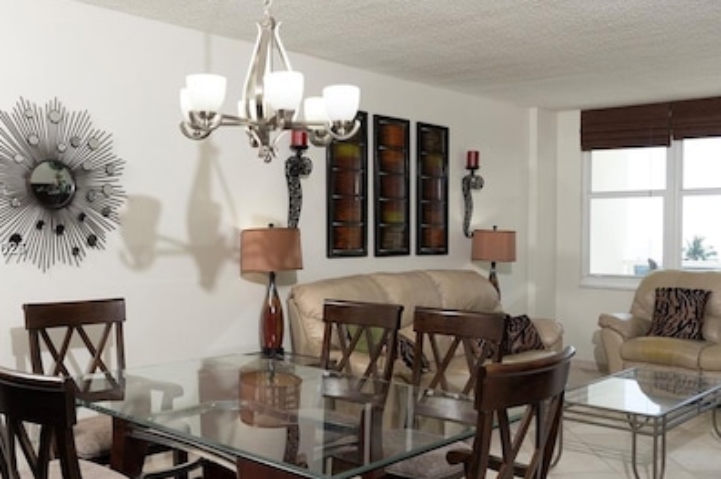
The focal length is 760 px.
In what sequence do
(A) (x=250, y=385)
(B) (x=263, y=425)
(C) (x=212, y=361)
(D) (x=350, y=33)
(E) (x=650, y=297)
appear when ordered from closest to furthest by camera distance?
(B) (x=263, y=425) → (A) (x=250, y=385) → (C) (x=212, y=361) → (D) (x=350, y=33) → (E) (x=650, y=297)

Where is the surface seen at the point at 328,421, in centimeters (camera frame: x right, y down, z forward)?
(-10, 57, 238)

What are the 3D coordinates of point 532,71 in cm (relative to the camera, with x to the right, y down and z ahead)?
(121, -118, 532)

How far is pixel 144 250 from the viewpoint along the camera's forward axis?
4085mm

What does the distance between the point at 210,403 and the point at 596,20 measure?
2.84 meters

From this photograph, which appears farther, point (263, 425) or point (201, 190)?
point (201, 190)

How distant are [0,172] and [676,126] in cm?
526

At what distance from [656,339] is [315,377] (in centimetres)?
345

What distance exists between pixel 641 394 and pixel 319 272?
2144 mm

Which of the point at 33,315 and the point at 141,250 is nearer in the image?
the point at 33,315

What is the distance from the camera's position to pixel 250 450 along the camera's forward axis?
2.07 meters

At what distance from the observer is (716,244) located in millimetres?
6333

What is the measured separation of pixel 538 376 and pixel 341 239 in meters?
3.41

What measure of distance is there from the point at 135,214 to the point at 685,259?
470 centimetres

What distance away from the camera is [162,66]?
163 inches

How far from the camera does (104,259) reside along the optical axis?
3.93 m

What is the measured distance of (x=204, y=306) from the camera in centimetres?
436

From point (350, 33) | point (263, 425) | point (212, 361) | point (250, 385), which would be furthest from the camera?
point (350, 33)

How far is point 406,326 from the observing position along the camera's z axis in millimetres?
5050

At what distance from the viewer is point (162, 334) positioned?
4164mm

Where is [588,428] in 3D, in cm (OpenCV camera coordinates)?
(150, 124, 491)

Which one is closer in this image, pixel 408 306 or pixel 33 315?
pixel 33 315

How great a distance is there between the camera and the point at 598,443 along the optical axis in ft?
14.9
